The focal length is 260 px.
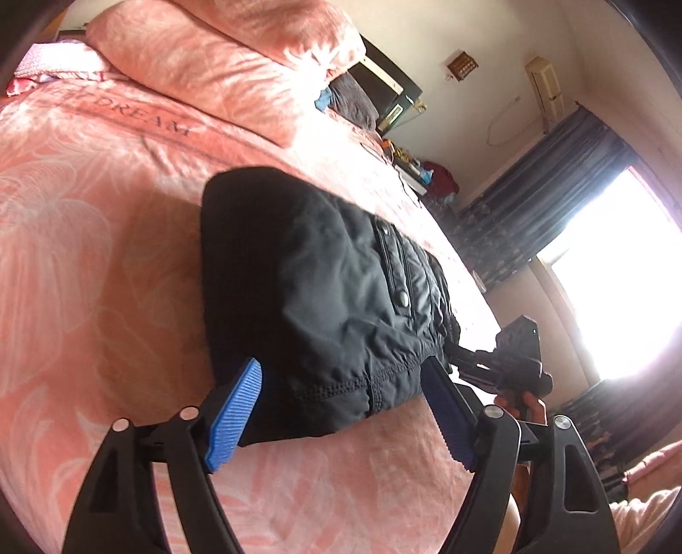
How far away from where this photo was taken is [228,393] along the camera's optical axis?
83 millimetres

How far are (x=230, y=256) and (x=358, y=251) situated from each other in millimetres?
116

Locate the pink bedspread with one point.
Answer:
(85, 256)

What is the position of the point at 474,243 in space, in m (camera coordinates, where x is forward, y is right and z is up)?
(2.533, 1.445, 0.501)

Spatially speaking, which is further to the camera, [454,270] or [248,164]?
[454,270]

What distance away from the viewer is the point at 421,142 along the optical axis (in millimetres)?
1956

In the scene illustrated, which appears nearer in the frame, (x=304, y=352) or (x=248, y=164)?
(x=304, y=352)

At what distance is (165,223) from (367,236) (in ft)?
0.672

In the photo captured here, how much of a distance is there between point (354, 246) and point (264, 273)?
0.329 ft

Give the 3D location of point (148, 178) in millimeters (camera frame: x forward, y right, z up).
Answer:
(218, -217, 127)

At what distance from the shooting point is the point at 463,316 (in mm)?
621

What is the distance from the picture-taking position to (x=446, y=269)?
0.754 metres

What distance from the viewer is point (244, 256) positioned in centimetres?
16.8

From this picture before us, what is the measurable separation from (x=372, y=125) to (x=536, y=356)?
1.622 metres

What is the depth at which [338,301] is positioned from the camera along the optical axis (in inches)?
7.67

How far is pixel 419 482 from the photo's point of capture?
226 mm

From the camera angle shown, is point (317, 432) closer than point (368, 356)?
Yes

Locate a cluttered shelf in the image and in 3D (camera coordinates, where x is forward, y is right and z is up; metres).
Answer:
(409,162), at (1.872, 0.560, 1.025)

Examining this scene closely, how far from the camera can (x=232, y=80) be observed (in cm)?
34.5
